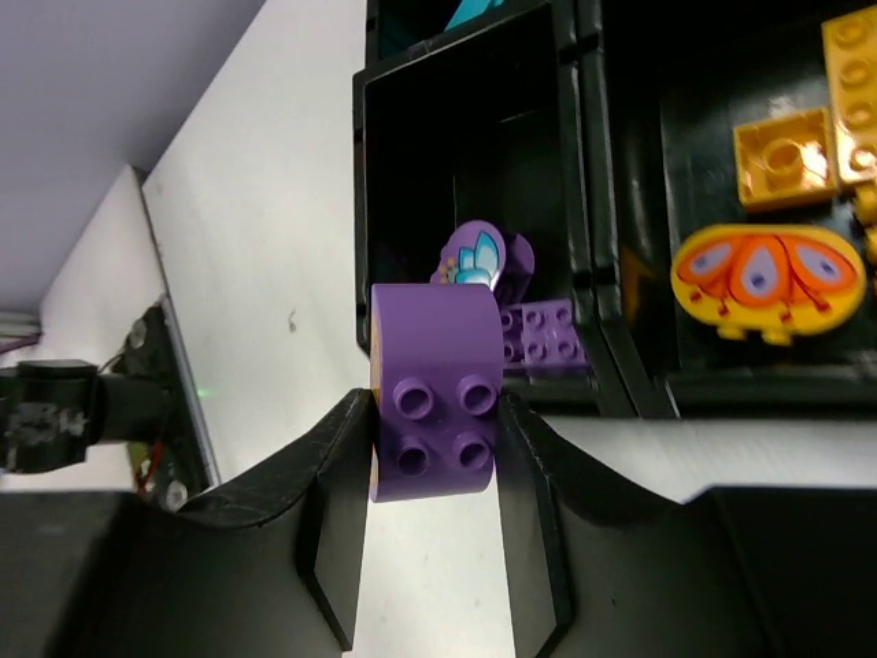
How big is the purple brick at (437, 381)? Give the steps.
Actual size ≈ 5.5 cm
Opposite edges: (437, 285), (437, 495)
Size in pixels = 495 - 285 = 210 px
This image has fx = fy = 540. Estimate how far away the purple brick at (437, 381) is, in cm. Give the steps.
Depth = focal length × actual size / size in pixels = 540 × 5.5 / 210 = 14.1 cm
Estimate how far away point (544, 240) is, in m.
0.29
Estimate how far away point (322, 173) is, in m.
0.41
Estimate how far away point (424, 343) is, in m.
0.13
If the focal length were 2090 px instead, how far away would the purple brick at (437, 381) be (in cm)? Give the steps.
Depth = focal length × actual size / size in pixels = 2090 × 5.5 / 210 = 54.7 cm
